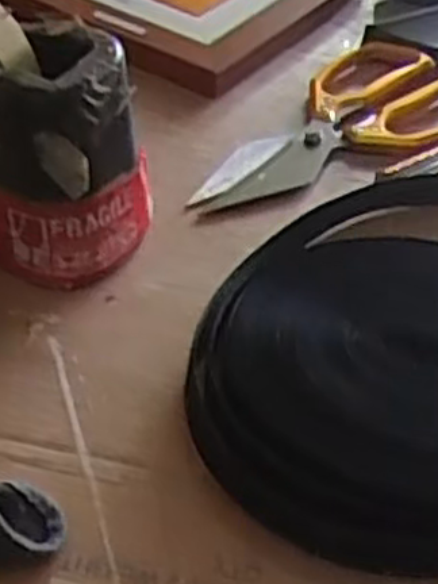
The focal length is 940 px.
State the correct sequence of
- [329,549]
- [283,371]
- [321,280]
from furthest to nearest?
1. [321,280]
2. [283,371]
3. [329,549]

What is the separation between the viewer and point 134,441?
0.416 meters

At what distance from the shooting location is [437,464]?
1.272 feet

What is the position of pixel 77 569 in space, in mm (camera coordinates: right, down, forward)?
(-55, 108, 368)

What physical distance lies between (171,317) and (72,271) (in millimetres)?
54

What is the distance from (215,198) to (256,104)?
0.391 ft

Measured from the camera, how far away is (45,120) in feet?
1.389

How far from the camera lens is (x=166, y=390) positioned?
43.8 centimetres

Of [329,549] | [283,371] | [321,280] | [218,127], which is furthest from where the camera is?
[218,127]

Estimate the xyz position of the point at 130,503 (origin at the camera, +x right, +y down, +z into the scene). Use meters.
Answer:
(-0.036, 0.087, 0.389)

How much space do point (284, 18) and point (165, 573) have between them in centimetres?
43.5

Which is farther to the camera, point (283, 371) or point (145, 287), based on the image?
point (145, 287)

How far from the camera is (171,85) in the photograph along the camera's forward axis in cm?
62.2

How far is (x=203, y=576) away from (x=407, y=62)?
1.367 feet

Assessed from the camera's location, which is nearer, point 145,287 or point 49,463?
point 49,463

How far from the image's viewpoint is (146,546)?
0.375 meters

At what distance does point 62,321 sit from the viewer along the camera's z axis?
0.467 metres

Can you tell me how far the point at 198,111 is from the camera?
611 mm

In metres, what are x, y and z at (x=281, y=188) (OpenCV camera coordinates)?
(0.037, -0.061, 0.555)

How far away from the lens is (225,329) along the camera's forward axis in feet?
1.422

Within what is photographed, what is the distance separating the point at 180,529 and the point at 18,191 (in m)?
0.180

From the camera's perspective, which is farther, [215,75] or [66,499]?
[215,75]

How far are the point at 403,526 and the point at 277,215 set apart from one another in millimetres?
222
